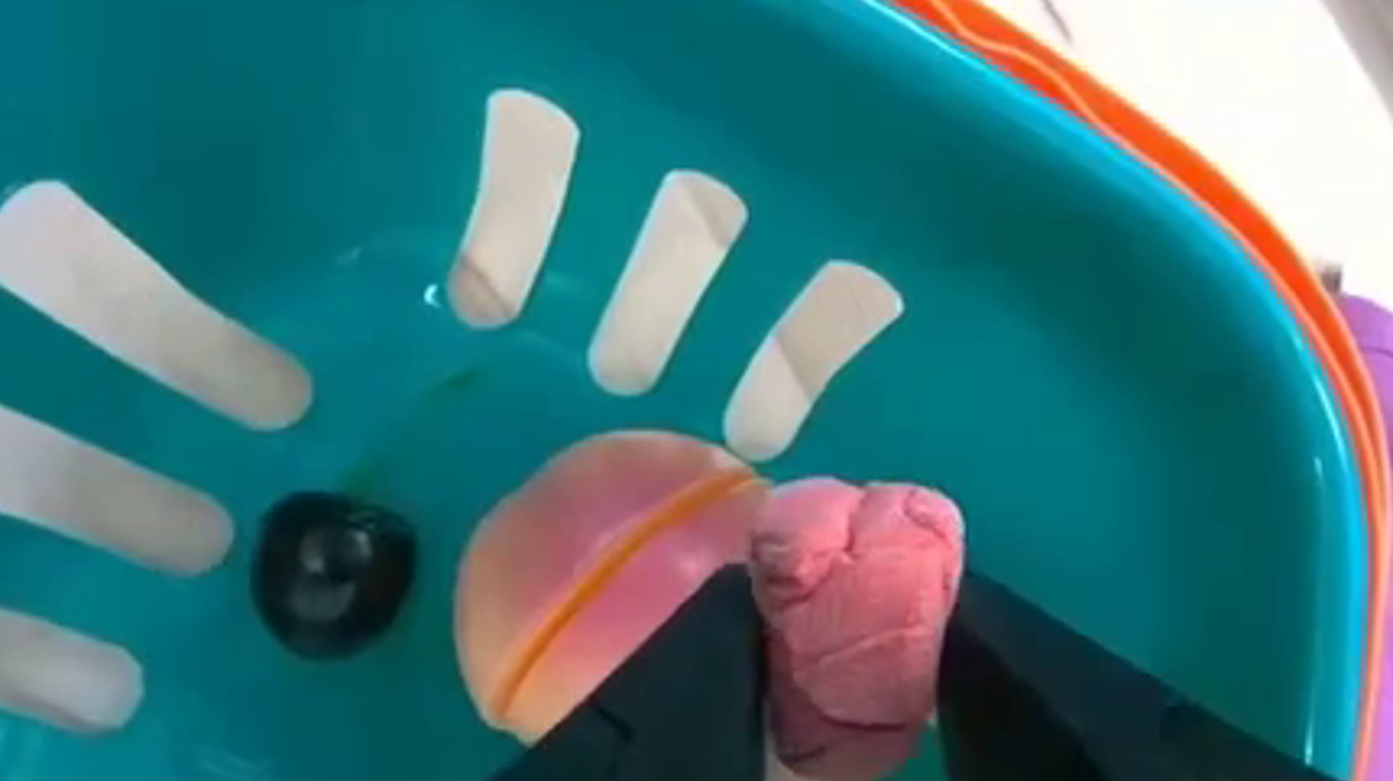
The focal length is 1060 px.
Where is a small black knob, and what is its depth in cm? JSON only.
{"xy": [335, 565], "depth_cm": 15.7}
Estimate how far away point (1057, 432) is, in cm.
14.6
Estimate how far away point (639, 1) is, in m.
0.12
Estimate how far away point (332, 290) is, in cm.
17.3
